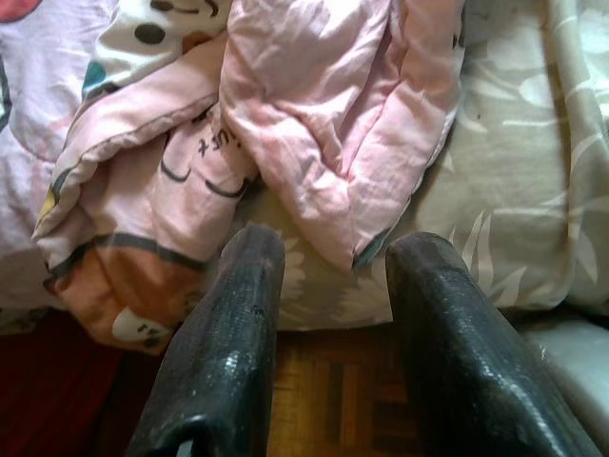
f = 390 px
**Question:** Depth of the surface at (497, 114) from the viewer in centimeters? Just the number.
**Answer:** 27.5

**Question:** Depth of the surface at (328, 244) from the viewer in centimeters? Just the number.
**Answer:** 26.5

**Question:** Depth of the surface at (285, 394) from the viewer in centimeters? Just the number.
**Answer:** 68.5

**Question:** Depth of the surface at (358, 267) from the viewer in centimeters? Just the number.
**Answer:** 28.3

